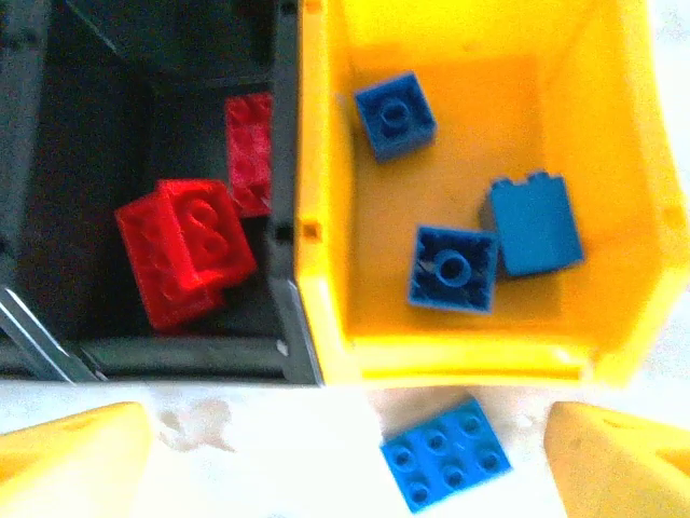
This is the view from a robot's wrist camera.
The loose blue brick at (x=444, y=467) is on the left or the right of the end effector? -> Right.
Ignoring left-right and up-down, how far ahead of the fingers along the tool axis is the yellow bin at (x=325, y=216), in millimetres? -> 68mm.
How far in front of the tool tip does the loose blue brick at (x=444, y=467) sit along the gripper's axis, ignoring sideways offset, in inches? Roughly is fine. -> 2in.
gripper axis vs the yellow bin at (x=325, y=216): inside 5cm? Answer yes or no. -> Yes.
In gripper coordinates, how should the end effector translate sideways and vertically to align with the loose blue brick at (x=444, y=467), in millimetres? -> 42mm right, then 83mm down.
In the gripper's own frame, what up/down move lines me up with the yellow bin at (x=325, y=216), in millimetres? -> 24mm up.
